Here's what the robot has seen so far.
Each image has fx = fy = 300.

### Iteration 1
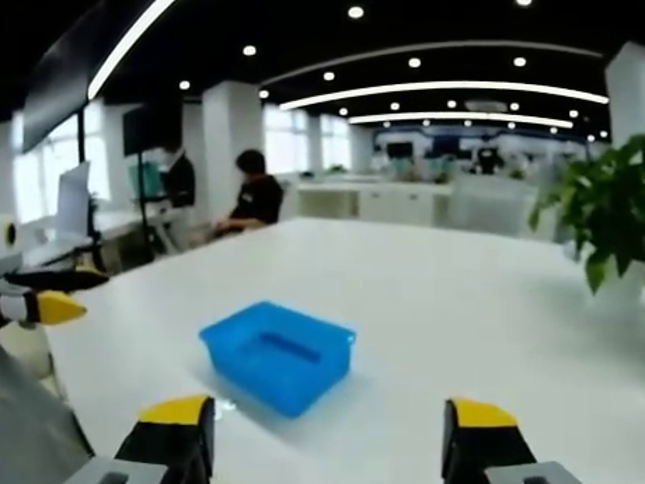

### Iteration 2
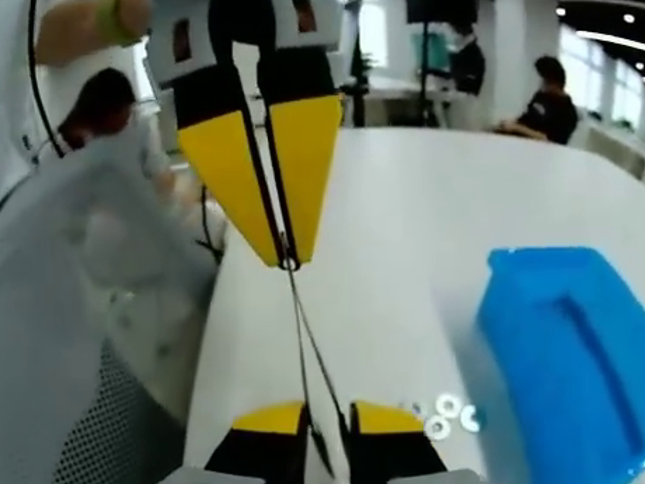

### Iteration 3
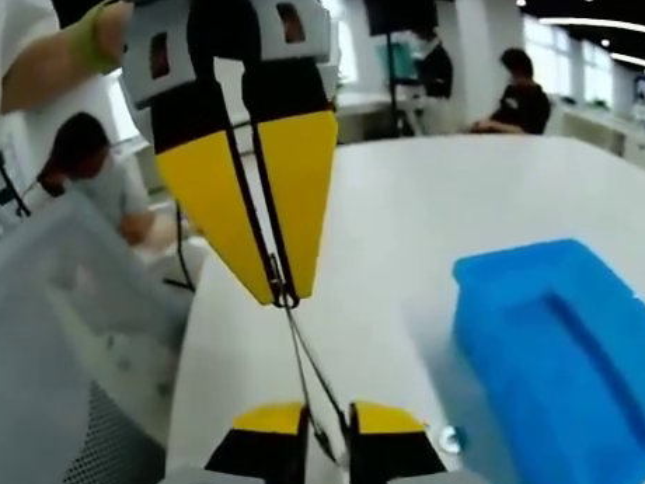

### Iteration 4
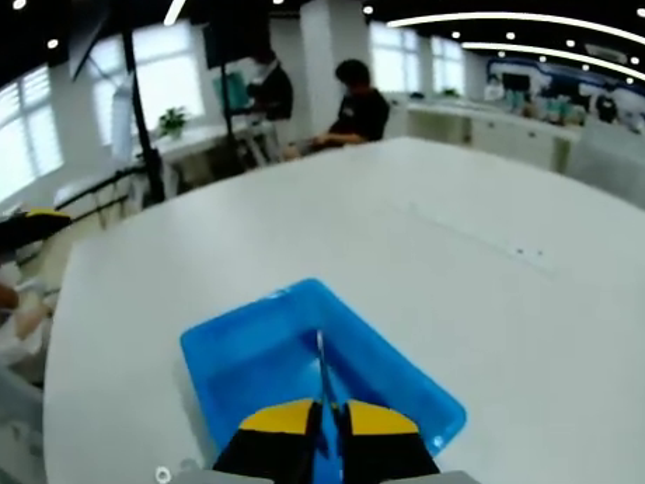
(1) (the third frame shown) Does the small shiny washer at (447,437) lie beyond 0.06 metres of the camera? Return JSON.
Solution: {"result": true}
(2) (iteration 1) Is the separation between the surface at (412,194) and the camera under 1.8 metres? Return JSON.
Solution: {"result": false}
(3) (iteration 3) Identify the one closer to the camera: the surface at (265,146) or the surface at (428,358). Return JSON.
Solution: {"result": "surface at (265,146)"}
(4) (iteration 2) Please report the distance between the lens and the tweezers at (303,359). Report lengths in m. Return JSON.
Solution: {"result_m": 0.2}
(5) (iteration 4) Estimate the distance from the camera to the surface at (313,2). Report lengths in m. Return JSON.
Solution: {"result_m": 3.0}
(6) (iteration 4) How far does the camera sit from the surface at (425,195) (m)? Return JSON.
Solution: {"result_m": 0.6}
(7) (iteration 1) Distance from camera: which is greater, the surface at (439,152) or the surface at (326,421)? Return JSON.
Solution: {"result": "surface at (439,152)"}
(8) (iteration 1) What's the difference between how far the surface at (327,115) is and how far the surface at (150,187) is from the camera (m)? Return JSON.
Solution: {"result_m": 4.0}
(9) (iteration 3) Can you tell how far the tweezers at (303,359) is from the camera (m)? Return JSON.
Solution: {"result_m": 0.2}
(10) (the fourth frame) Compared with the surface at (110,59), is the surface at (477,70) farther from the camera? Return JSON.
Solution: {"result": true}
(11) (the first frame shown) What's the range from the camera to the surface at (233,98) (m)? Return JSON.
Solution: {"result_m": 3.6}
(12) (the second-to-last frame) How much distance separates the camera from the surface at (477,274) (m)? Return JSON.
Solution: {"result_m": 0.2}
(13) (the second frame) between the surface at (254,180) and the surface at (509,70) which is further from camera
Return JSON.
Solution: {"result": "surface at (509,70)"}
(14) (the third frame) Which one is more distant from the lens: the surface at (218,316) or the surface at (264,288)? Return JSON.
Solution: {"result": "surface at (218,316)"}
